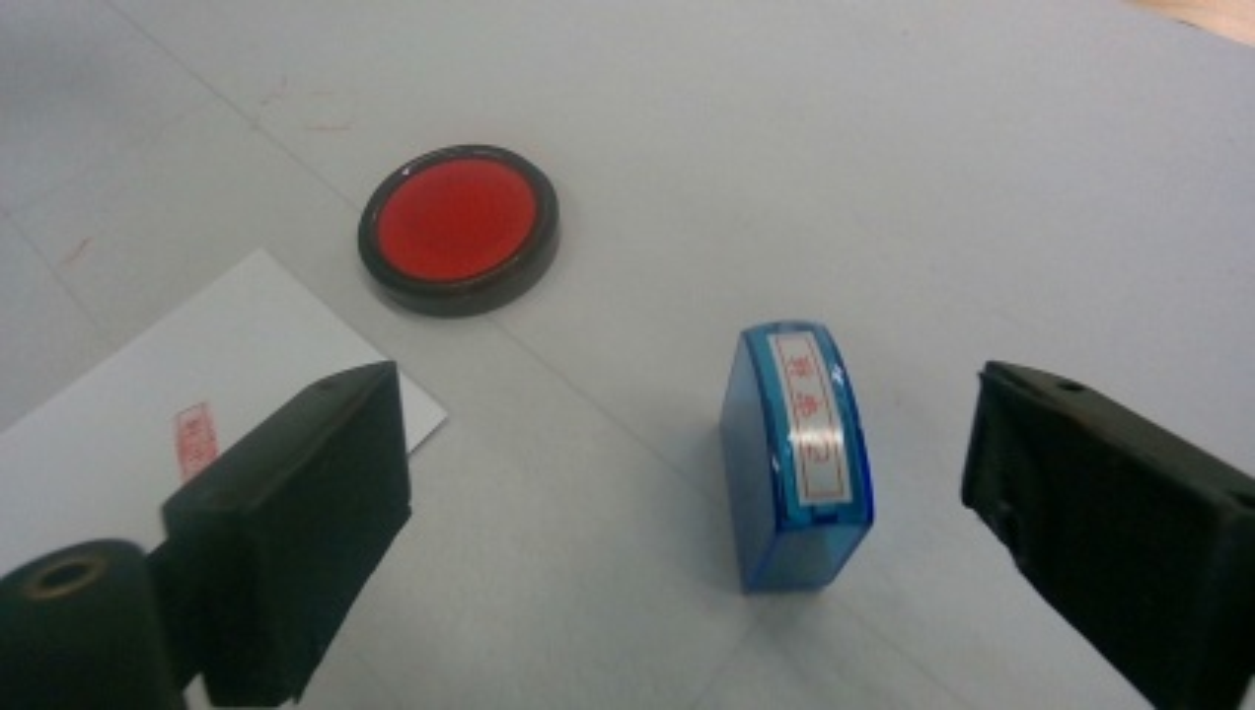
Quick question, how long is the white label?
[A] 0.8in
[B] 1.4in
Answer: [B]
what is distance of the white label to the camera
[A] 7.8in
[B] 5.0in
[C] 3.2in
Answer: [B]
